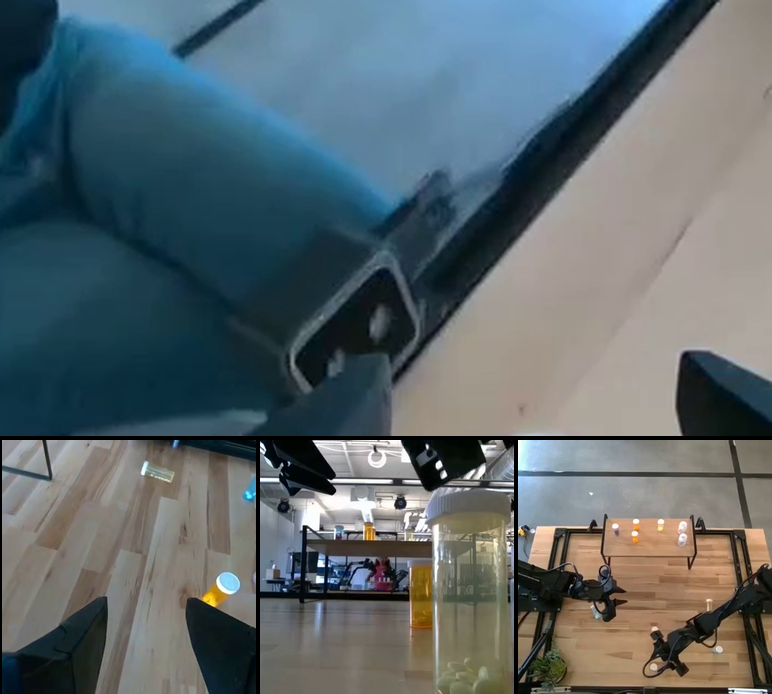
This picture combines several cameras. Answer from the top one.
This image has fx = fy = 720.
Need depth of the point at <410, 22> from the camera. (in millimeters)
Roughly 1708 mm
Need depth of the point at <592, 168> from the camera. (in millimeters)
Roughly 276 mm
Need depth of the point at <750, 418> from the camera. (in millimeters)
Roughly 77 mm
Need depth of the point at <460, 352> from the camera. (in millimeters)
Roughly 235 mm
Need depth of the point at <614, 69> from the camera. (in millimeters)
Roughly 312 mm
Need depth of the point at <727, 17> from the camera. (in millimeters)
Roughly 320 mm
